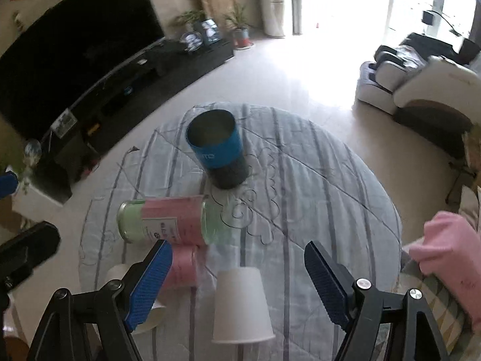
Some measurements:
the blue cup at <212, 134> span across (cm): 5.8
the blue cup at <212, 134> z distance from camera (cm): 24.7
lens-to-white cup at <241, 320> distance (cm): 17.9
